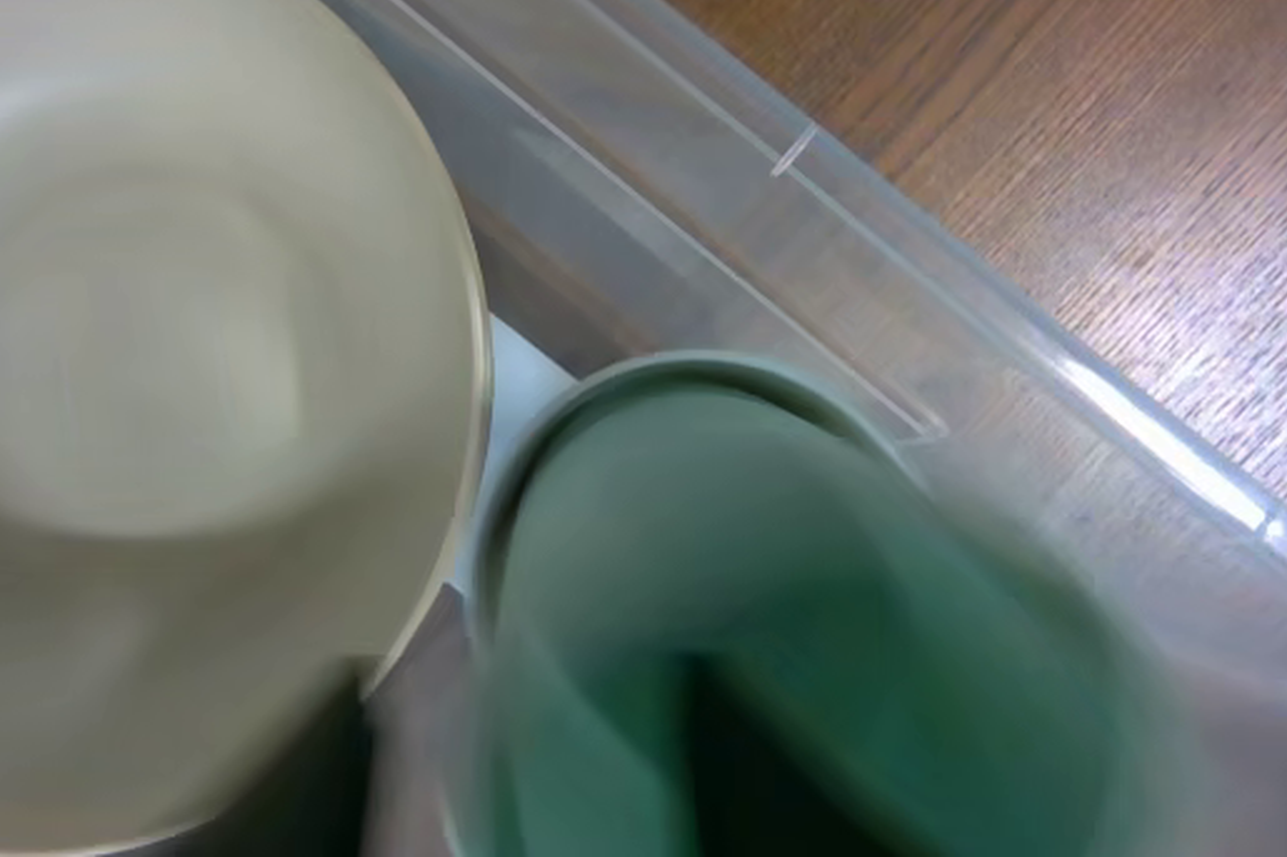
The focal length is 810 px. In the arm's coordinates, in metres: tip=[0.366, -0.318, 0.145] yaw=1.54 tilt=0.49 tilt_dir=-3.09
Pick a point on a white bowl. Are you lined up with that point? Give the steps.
White bowl: at (116, 353)
Spot straight below the gripper: (554, 538)
Offset right in the image: about -0.118 m
Offset up in the image: about 0.052 m
Image right, in the arm's axes = (cos(yaw), sin(yaw)) = (cos(1.54), sin(1.54)) = (0.031, 1.000)
Image up, in the arm's axes = (-sin(yaw), cos(yaw)) = (-1.000, 0.031)
Move = offset right * image right + offset up * image up = -0.118 * (0.031, 1.000) + 0.052 * (-1.000, 0.031) = (-0.056, -0.116) m
Goal = tip + move = (0.366, -0.318) + (-0.056, -0.116) = (0.310, -0.434) m
Distance to move = sqrt((-0.056)^2 + (-0.116)^2) = 0.129 m
Lined up (within 0.02 m)? 0.129 >= 0.02, so no
